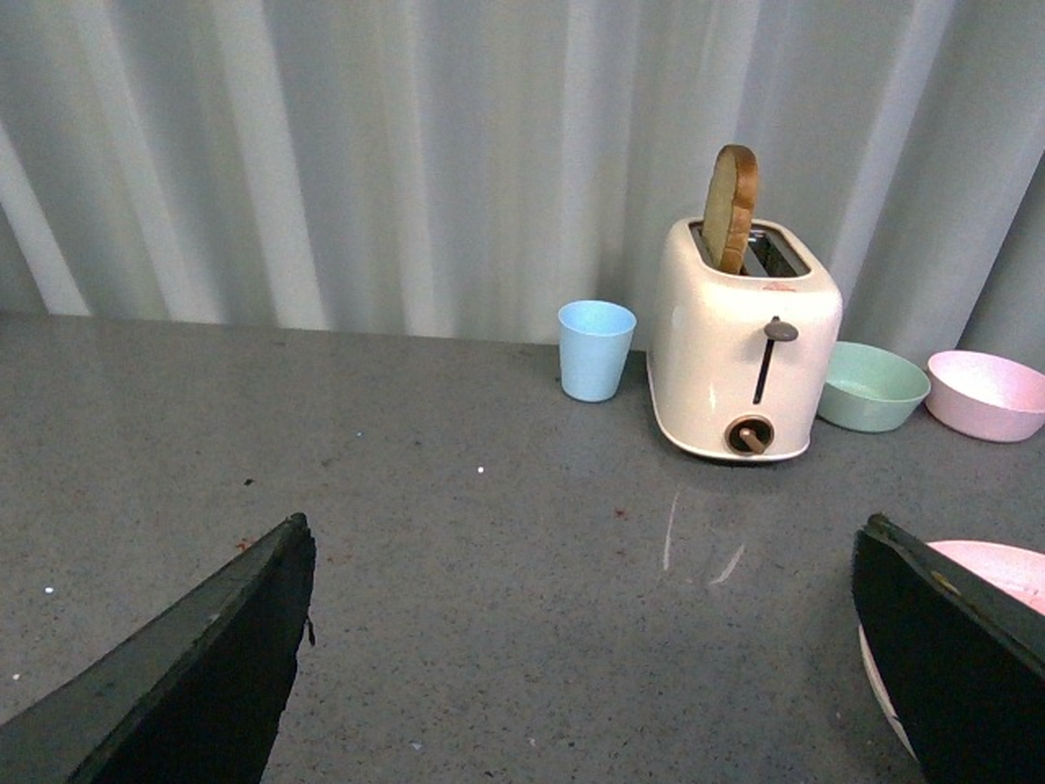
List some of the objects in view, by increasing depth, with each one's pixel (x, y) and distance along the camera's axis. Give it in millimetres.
- pink plate: [1016, 572]; 451 mm
- cream toaster: [737, 365]; 521 mm
- bread slice: [732, 195]; 531 mm
- blue cup: [595, 335]; 620 mm
- pink bowl: [980, 396]; 686 mm
- green bowl: [867, 389]; 695 mm

